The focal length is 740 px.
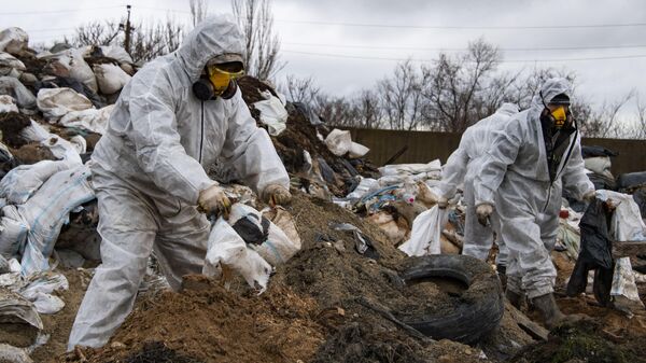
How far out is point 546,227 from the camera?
5.85m

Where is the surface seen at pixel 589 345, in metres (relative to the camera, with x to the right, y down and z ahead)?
(1.12, 0.69, 3.11)

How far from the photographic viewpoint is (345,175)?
11.2 metres

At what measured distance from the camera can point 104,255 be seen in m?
3.41

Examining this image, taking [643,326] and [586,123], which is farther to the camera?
[586,123]

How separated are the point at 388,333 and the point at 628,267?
11.9 feet

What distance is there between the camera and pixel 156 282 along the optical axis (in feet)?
16.8

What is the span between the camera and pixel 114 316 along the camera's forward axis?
11.0ft

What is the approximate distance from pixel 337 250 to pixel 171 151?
1.80 meters

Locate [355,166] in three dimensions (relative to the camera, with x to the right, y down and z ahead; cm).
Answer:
(54, -25, 1224)

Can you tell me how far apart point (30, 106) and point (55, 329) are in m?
4.79

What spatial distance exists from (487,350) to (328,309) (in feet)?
4.73

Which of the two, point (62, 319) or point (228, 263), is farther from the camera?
point (62, 319)

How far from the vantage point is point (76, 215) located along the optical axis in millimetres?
5484

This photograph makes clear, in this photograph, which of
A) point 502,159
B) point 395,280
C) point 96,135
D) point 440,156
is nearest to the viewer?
point 395,280

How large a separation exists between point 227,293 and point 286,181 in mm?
1022

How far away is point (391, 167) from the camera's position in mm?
12031

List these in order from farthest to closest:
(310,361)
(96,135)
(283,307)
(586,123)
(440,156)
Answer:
(586,123) > (440,156) > (96,135) > (283,307) > (310,361)

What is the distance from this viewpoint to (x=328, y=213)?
266 inches

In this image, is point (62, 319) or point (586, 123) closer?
point (62, 319)

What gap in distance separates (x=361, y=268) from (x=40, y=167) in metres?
2.95

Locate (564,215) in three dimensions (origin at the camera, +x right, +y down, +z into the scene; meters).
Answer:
(2.91, 0.42, 8.95)

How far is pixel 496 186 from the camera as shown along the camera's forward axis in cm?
535
